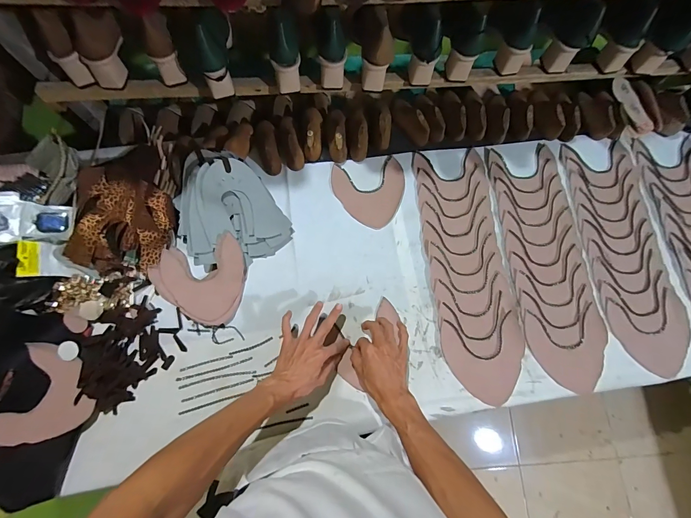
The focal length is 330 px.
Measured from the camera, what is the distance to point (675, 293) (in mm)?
705

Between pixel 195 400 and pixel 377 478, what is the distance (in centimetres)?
40.6

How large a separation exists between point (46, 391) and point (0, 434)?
3.25 inches

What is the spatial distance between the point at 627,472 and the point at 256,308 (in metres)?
1.644

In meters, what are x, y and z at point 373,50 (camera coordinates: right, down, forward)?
(0.053, -0.399, 0.626)

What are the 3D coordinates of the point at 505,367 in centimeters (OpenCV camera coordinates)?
(31.9, 21.6, 65.1)

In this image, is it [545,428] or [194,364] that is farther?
[545,428]

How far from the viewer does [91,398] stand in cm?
59.0

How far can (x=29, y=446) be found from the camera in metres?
0.554

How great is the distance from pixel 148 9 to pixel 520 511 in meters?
1.815

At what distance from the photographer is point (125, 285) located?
663 millimetres

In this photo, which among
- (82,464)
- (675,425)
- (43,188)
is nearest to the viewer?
(82,464)

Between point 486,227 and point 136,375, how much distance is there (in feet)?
2.546

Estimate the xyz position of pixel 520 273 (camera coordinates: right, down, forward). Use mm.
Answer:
(377, 32, 703)

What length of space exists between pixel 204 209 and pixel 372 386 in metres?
0.470

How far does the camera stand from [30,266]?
0.599 m

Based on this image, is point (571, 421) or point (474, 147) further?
point (571, 421)

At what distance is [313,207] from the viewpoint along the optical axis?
2.394 feet

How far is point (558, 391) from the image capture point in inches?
24.99

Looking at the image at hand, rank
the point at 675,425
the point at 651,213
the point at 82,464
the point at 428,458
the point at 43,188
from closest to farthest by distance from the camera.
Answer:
the point at 428,458
the point at 82,464
the point at 43,188
the point at 651,213
the point at 675,425

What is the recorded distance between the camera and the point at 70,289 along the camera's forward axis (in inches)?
24.83

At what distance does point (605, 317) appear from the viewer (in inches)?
27.01

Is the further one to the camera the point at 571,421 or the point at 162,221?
the point at 571,421
